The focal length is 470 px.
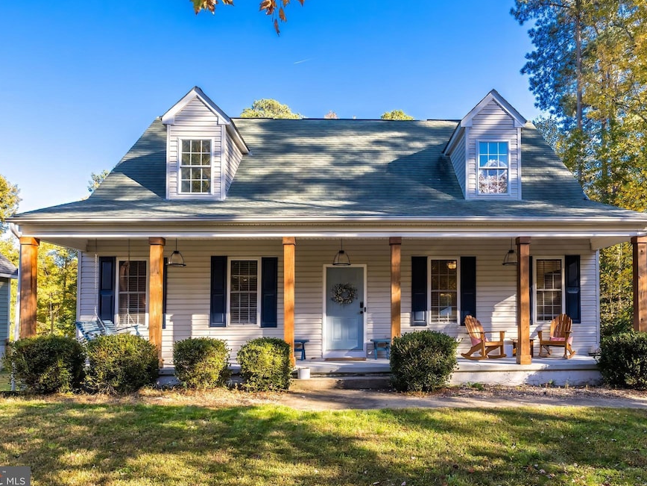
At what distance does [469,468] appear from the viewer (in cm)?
456

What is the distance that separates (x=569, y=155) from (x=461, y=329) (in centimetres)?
977

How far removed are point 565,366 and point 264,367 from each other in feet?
17.8

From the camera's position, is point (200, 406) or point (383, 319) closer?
point (200, 406)

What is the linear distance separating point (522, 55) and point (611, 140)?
37.8 ft

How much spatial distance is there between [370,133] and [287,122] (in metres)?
2.39

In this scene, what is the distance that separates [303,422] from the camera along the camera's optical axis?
601 centimetres

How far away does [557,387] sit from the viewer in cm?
836

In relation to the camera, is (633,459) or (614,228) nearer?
(633,459)

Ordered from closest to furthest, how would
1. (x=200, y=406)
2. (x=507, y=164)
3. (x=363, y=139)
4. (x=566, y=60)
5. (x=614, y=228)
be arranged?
(x=200, y=406) → (x=614, y=228) → (x=507, y=164) → (x=363, y=139) → (x=566, y=60)

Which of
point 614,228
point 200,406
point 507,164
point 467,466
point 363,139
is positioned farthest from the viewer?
point 363,139

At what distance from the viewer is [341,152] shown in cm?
1188

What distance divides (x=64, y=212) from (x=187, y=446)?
5.71 m

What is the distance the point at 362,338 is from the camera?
1047 centimetres

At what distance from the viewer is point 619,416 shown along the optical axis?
6.26m

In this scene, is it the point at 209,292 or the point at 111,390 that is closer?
the point at 111,390

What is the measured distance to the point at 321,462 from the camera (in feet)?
15.6

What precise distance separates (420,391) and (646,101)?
1366cm

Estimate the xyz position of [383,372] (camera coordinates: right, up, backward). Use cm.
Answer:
(110, -237, -855)

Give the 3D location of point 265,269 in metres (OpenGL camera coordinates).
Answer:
(-1.28, -0.58, -10.42)

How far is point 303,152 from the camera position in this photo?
1188cm

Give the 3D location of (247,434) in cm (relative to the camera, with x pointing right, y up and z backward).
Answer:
(-91, -227, -561)

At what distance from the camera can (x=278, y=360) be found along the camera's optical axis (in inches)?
309
